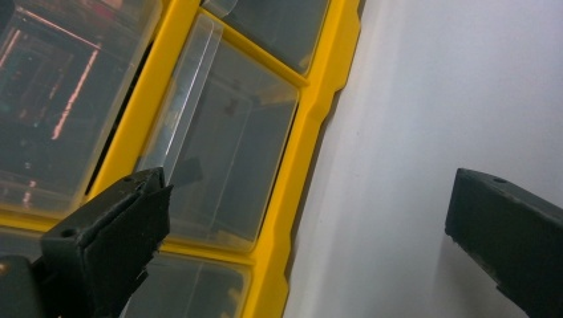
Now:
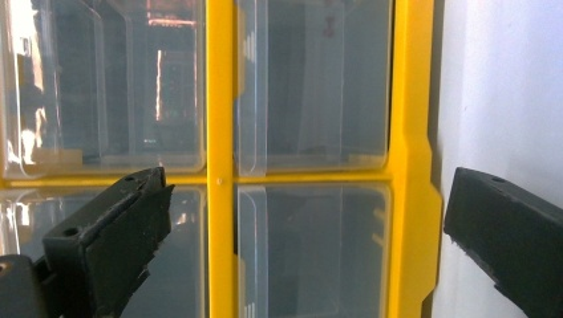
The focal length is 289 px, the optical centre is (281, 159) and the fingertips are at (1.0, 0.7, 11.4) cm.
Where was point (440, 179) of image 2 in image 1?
[290, 273]
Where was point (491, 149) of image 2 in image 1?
[337, 256]
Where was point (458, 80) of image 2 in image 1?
[321, 198]
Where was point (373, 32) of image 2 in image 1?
[271, 135]
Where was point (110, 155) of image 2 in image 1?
out of view
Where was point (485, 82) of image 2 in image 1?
[337, 207]
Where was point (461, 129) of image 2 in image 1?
[315, 236]
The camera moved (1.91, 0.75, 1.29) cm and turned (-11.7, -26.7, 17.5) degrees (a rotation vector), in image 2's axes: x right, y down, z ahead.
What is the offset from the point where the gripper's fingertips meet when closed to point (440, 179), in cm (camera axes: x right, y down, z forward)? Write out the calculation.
Same point in image 1: (290, 273)
Lens distortion: small
With the camera's turn undone = (290, 273) rotated by (11.7, 26.7, -17.5) degrees = (461, 191)
Disparity in x = 461 - 440 = 21 px
Pixels from centre = 461 - 281 = 180 px
Depth = (focal length * move right - pixels from centre * move ahead) / disparity = (289 * 1.91 - 180 * 1.29) / 21 = (551.99 - 232.2) / 21 = 319.79 / 21 = 15.2 cm
Right of the camera = (x - centre x) * depth / focal length = (440 - 281) * 15.2 / 289 = 8.4 cm
Down from the camera = (y - centre y) * depth / focal length = (179 - 159) * 15.2 / 289 = 1.1 cm
From the fingertips = (right, down, depth) - fingertips = (8.4, 1.1, 15.2) - (1.0, 0.7, 11.4) = (7.4, 0.4, 3.8) cm
Would the fingertips close on that exact spot? no
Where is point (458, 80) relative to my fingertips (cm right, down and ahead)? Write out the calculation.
Same point in image 1: (321, 198)
Lens distortion: small, but the shift is too small to rely on once the turn is undone
Depth ≈ 14.1 cm
Right of the camera = (x - centre x) * depth / focal length = (458 - 281) * 14.1 / 289 = 8.6 cm
Down from the camera = (y - centre y) * depth / focal length = (80 - 159) * 14.1 / 289 = -3.9 cm
From the fingertips = (right, down, depth) - fingertips = (8.6, -3.9, 14.1) - (1.0, 0.7, 11.4) = (7.6, -4.6, 2.7) cm
Would the fingertips close on that exact spot? no
